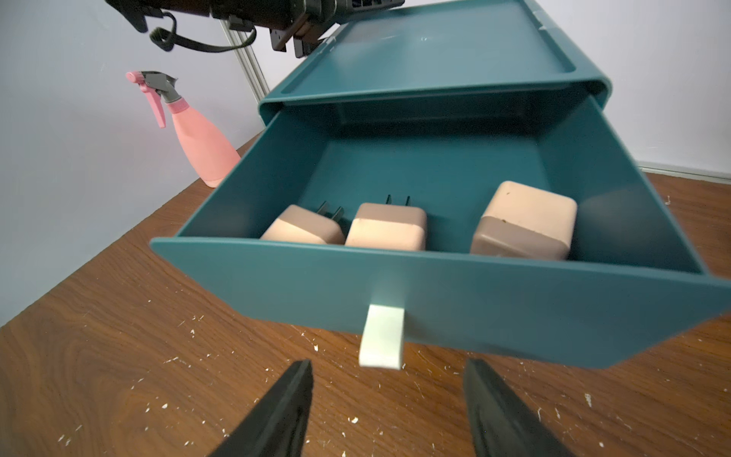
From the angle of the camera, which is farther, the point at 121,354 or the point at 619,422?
the point at 121,354

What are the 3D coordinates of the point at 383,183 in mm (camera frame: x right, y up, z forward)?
(8, 33, 198)

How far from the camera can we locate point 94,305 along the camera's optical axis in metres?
0.383

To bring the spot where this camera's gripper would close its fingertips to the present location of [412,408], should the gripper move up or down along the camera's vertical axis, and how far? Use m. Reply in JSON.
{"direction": "down", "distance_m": 0.106}

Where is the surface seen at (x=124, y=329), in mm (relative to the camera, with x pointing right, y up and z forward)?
(-339, -126, 348)

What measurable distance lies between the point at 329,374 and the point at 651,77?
53.4 centimetres

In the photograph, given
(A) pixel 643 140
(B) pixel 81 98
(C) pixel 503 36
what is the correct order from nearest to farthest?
(C) pixel 503 36 → (A) pixel 643 140 → (B) pixel 81 98

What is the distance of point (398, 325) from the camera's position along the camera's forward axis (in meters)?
0.109

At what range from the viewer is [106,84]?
453 millimetres

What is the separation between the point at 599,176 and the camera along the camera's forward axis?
0.402 ft

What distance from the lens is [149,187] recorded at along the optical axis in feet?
1.710

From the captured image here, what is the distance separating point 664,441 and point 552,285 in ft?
0.832

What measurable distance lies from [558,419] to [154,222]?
679 mm

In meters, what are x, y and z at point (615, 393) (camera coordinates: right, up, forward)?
(0.214, -0.136, 0.226)

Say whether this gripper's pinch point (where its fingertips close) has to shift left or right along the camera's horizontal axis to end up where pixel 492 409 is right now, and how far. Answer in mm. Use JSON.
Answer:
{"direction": "right", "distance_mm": 30}

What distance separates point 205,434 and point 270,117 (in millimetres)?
288

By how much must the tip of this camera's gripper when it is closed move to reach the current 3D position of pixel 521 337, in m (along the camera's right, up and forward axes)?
(0.060, 0.007, 0.018)

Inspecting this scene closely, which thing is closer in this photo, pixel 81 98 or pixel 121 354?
pixel 121 354

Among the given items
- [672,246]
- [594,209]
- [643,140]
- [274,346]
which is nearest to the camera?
[672,246]

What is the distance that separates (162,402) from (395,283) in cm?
33.7

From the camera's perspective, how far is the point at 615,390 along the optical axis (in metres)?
0.228

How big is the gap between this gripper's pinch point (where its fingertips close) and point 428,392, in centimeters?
18.7

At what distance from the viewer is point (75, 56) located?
42.3 cm

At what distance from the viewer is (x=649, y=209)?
0.309ft

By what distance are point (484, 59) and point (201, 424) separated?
1.267 ft

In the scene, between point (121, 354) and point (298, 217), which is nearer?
point (298, 217)

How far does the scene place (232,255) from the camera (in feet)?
0.353
